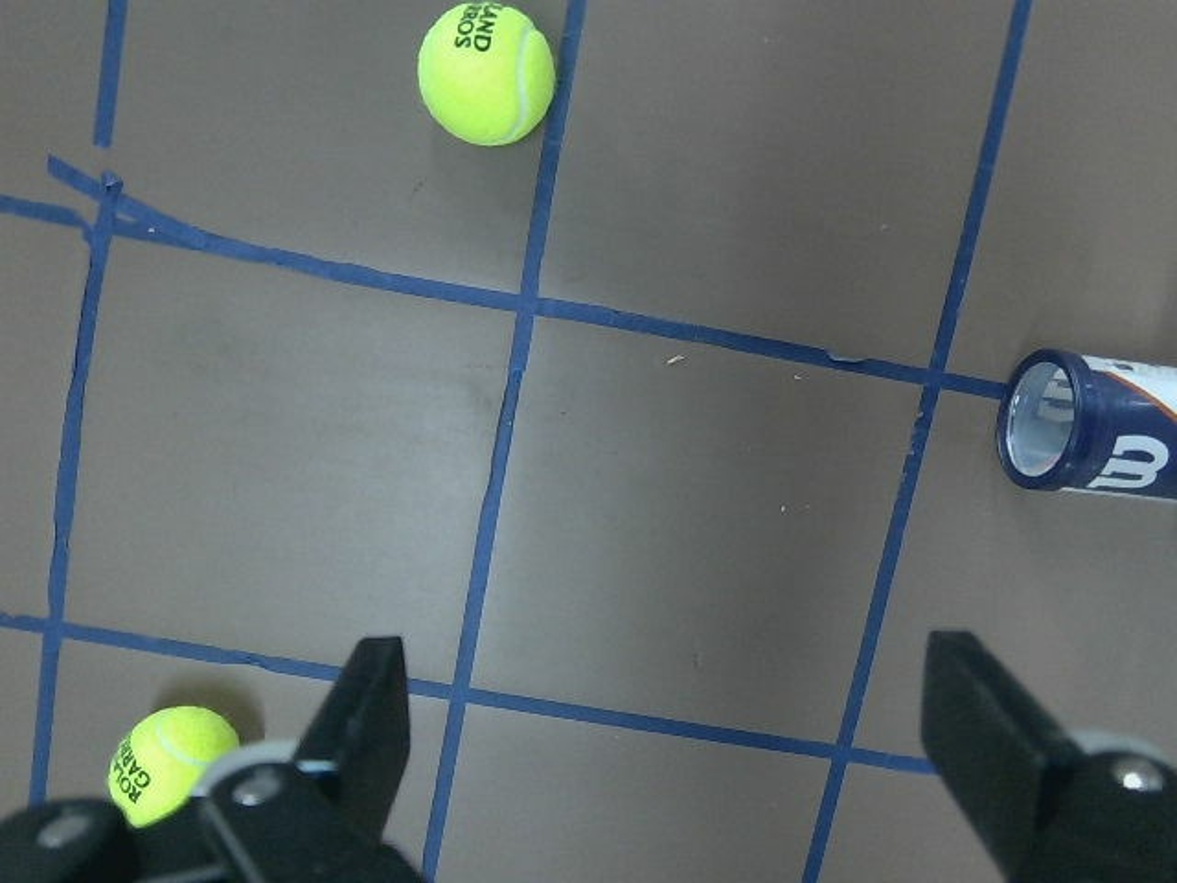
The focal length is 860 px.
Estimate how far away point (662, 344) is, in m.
0.49
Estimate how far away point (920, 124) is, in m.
0.48
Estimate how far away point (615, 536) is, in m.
0.51
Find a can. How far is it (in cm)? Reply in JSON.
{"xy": [1085, 422], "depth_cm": 43.4}
